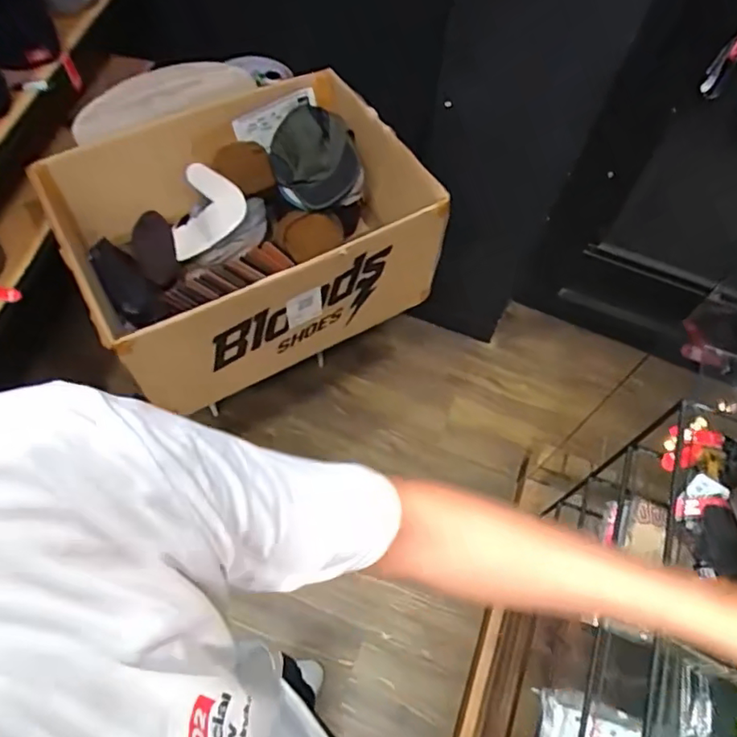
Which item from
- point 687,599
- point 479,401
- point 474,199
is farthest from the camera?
point 479,401

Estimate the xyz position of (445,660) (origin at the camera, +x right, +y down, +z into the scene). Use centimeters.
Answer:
(19.2, 72.7, 142.4)

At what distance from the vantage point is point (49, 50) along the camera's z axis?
1.042 meters

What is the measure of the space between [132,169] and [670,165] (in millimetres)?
1210

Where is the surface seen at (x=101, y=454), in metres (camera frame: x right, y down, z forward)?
(-0.110, 0.036, 0.235)

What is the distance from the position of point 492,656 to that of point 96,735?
1.374 metres

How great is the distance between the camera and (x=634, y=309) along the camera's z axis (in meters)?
1.749

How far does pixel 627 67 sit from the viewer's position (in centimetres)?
109.4

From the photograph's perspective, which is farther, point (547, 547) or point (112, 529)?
point (547, 547)

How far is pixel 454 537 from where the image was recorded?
0.435 meters

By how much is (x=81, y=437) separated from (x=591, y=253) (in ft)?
5.381

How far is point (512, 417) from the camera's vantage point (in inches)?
68.64

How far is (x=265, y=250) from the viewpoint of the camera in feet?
4.273

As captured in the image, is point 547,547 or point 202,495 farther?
point 547,547

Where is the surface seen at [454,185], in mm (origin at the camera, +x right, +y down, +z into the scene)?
(230, -487, 1519)

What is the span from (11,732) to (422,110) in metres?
1.301

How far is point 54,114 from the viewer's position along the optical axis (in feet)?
3.549

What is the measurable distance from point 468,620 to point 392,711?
0.927ft

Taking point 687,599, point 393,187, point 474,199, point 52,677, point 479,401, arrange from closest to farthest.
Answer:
point 52,677 < point 687,599 < point 393,187 < point 474,199 < point 479,401

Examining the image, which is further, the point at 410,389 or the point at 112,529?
the point at 410,389

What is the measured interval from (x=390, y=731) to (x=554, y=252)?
1.348 metres

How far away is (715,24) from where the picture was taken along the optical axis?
3.374 ft

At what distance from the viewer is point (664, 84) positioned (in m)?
1.141
